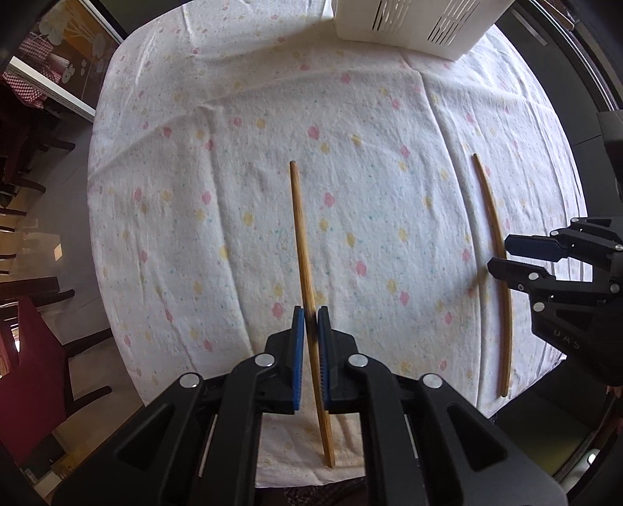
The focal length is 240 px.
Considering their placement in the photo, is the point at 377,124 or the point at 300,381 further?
the point at 377,124

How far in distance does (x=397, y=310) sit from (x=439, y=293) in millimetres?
35

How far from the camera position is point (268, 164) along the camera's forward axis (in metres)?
0.152

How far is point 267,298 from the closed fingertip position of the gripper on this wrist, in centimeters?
3.7

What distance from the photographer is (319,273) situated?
0.505 feet

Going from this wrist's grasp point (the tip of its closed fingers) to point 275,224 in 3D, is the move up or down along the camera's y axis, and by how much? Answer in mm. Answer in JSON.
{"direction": "up", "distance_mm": 55}

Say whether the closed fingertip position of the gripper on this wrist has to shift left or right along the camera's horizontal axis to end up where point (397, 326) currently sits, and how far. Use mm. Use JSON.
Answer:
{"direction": "right", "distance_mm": 62}

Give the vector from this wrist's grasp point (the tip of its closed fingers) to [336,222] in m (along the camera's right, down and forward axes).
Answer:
(0.017, -0.056, 0.023)

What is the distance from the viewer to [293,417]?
15.4cm

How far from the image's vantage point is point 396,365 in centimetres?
15.6

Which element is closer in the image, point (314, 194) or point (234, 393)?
point (234, 393)

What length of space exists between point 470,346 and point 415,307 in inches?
2.78

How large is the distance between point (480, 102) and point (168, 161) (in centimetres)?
28.2

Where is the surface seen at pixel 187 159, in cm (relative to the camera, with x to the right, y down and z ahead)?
(-9.0, -7.1, 15.1)

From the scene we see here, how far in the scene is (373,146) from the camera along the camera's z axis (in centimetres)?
15.3

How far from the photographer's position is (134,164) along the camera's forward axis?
15.1cm

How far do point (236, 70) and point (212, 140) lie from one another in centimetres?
7.2

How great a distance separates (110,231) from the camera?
0.152m

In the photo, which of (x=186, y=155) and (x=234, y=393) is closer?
(x=234, y=393)

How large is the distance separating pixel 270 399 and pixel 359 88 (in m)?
0.200

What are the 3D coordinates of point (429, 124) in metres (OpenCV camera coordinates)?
(0.095, -0.103, 0.152)

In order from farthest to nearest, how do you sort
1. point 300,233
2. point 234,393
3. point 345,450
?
1. point 345,450
2. point 300,233
3. point 234,393

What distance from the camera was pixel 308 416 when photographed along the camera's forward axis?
0.506 feet

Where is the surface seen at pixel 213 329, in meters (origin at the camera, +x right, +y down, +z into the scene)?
(-0.067, 0.052, 0.153)

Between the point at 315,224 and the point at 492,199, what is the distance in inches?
5.87

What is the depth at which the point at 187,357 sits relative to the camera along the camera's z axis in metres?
0.154

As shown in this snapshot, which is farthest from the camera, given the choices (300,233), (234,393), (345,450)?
(345,450)
